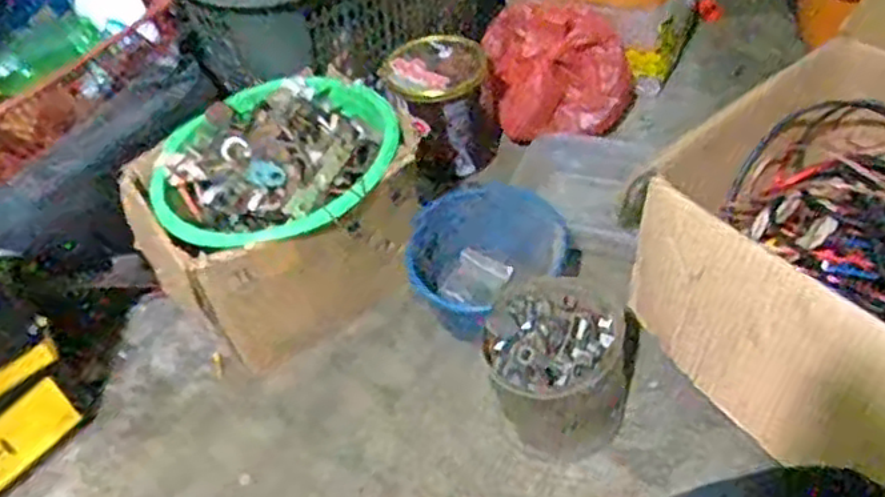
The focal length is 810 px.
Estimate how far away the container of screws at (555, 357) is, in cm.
84.7
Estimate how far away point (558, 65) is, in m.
1.16
